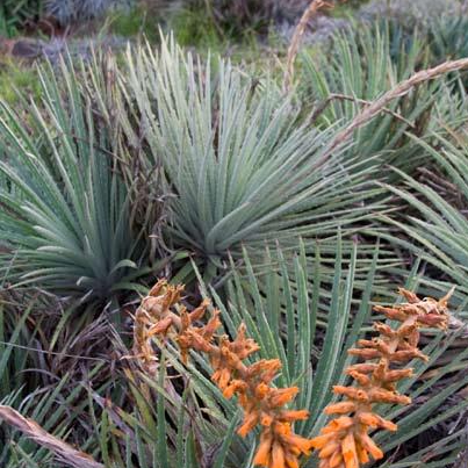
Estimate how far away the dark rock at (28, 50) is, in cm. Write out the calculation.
Edge pixels: (12, 46), (42, 50)
Actual size ≈ 21.7 cm
Size in the image = √((42 - 12)² + (50 - 46)²) = 30 px
Focal length ≈ 740 px
Distance = focal length × actual size / size in the image = 740 × 21.7 / 30 = 535.3 cm
